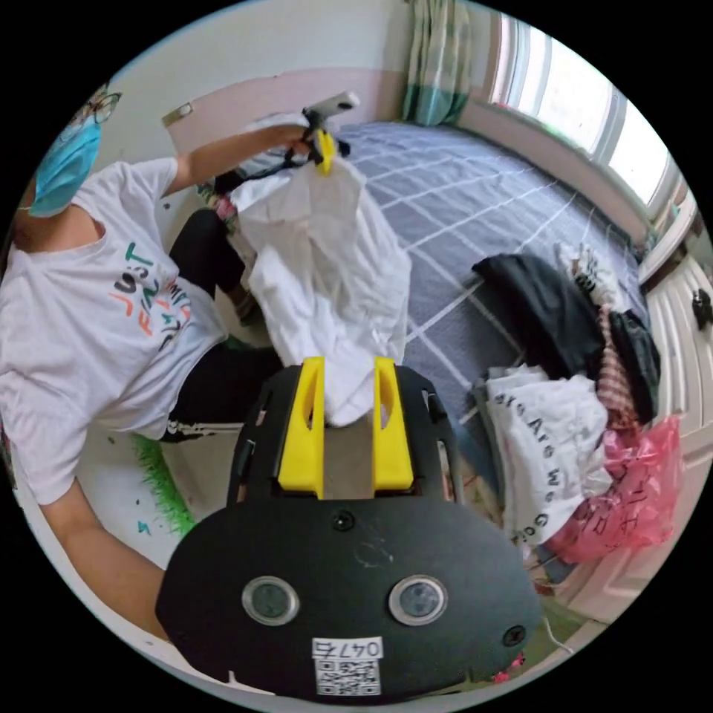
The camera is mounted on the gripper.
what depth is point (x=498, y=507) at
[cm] I'd estimate 31.3 centimeters.
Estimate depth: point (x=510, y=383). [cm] The camera is 33.6 centimeters from point (x=510, y=383).
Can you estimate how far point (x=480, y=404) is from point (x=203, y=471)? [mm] Looks like 1257 millimeters.
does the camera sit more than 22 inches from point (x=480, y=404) No.
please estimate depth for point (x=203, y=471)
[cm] Maybe 82.6 centimeters.
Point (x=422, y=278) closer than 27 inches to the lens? Yes.
